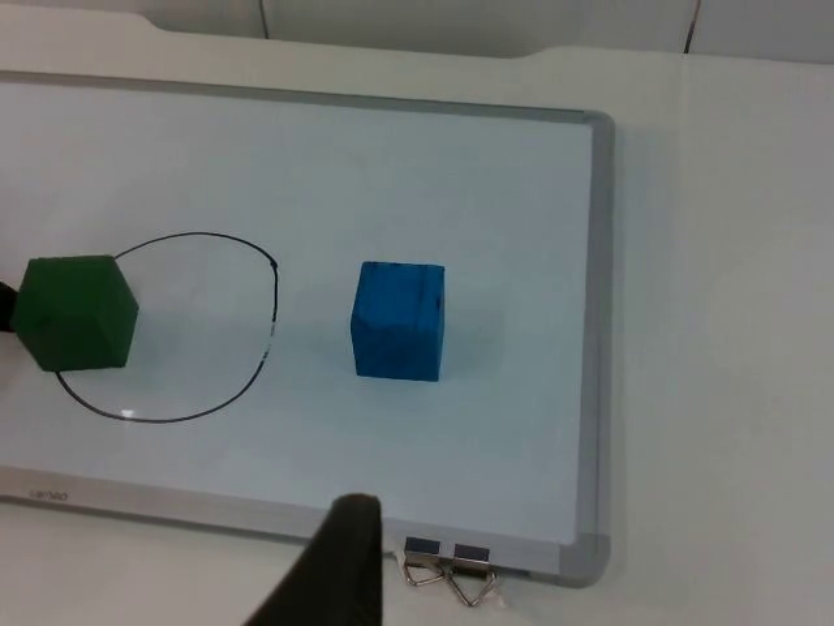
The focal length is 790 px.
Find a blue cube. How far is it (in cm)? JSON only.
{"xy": [398, 307], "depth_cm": 43.5}
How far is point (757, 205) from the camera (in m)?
0.566
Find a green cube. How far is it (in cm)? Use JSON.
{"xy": [76, 309], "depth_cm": 44.1}
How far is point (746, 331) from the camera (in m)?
0.491
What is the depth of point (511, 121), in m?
0.630
